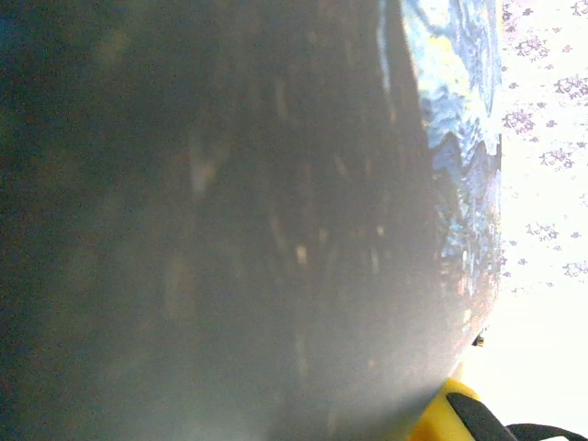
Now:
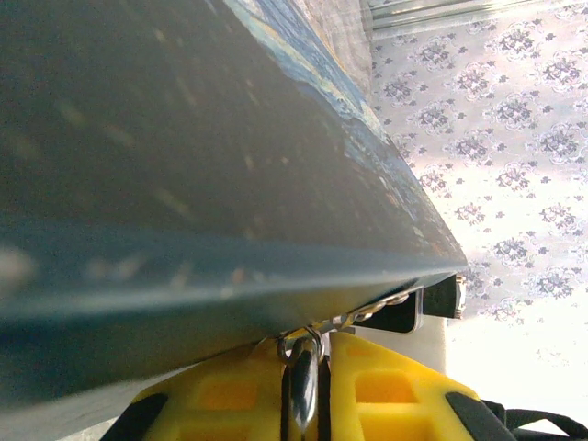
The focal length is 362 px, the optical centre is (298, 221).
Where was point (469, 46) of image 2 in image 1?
[535, 8]
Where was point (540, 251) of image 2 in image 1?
[572, 235]
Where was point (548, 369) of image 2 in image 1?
[558, 350]
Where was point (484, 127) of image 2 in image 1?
[536, 100]
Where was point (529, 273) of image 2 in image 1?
[557, 256]
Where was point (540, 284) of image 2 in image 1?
[566, 268]
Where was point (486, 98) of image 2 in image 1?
[544, 69]
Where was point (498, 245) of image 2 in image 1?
[529, 225]
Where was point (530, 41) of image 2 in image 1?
out of view
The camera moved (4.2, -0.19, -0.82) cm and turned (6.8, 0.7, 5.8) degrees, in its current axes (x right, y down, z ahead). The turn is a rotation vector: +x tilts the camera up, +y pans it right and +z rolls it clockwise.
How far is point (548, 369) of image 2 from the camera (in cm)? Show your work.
Match in image 1: (558, 350)
Lens distortion: small
With the camera's turn undone = (558, 350) rotated by (-6.8, -0.7, -5.8) degrees = (578, 371)
Parallax in x = 578 - 548 = 30 px
Pixels from centre = 578 - 298 = 280 px
Depth = (focal length * move right - pixels from centre * move ahead) / parallax = (362 * 4.2 - 280 * (-0.82)) / 30 = (1520.4 - (-229.6)) / 30 = 1750 / 30 = 58.3 cm
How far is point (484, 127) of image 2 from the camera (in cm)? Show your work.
Match in image 1: (536, 100)
Lens distortion: small
With the camera's turn undone = (536, 100) rotated by (-6.8, -0.7, -5.8) degrees = (511, 125)
Parallax in x = 511 - 484 = 27 px
Pixels from centre = 511 - 298 = 213 px
Depth = (focal length * move right - pixels from centre * move ahead) / parallax = (362 * 4.2 - 213 * (-0.82)) / 27 = (1520.4 - (-174.66)) / 27 = 1695.06 / 27 = 62.8 cm
